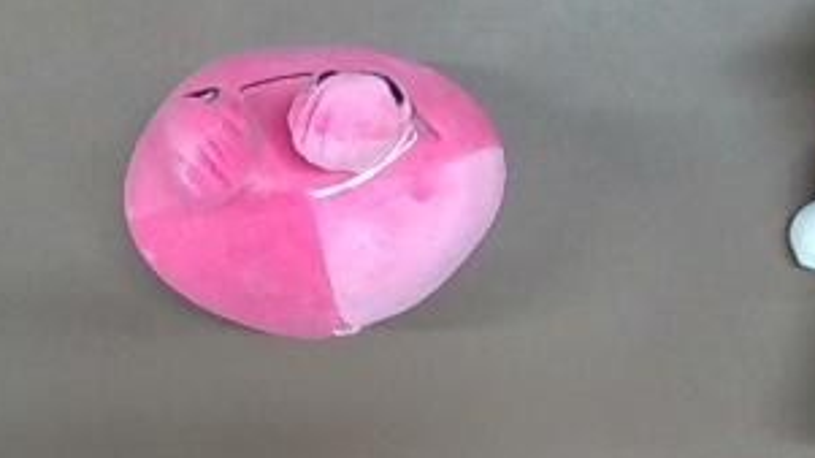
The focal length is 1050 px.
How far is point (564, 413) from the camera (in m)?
0.631
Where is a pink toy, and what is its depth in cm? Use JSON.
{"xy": [312, 191], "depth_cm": 46.3}
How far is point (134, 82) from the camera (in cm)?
60.2
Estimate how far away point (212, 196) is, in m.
0.449
